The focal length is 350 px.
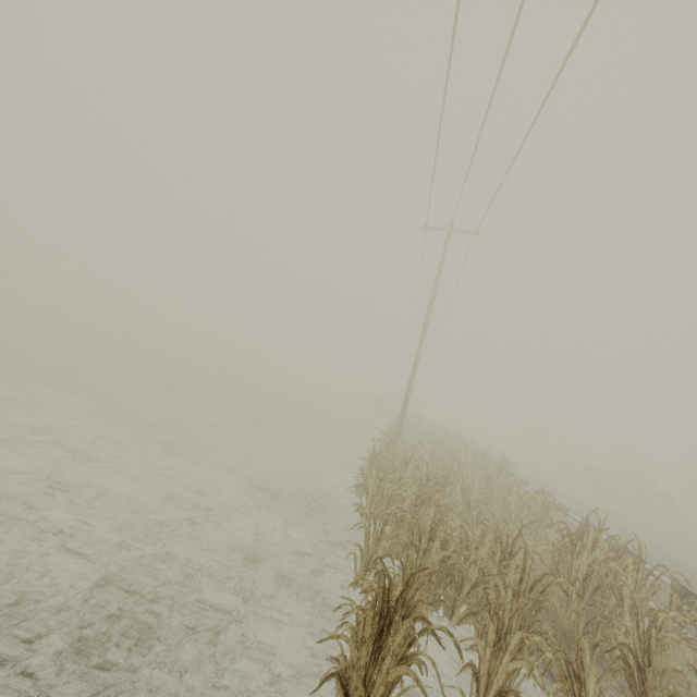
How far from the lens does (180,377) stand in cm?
2119

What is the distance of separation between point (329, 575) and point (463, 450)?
11.4m

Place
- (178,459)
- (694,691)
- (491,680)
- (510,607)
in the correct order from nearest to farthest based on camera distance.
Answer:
(491,680), (510,607), (694,691), (178,459)

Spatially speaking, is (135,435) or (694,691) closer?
(694,691)

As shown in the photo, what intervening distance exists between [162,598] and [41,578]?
1.33 m

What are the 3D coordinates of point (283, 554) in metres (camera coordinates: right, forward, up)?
(-1.13, 6.06, -3.59)

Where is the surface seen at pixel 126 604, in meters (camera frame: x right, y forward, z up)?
(-2.55, 4.01, -2.95)

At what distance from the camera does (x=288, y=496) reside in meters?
8.66

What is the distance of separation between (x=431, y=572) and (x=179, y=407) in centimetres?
1176

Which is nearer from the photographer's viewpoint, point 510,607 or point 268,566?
point 510,607

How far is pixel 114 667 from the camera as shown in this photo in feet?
10.8

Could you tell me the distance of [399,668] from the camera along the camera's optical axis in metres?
2.51

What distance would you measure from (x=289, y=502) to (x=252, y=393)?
658 inches

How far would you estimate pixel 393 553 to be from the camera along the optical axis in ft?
22.0

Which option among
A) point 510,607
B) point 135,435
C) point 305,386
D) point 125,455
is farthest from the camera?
point 305,386

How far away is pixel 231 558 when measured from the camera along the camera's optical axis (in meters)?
5.49

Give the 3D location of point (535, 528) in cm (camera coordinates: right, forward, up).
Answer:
(494, 921, -476)

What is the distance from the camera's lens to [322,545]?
269 inches

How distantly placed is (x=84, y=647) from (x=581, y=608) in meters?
6.85

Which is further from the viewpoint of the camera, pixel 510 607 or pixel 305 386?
pixel 305 386

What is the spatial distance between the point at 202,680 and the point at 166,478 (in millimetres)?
4707

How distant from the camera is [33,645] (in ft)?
10.6
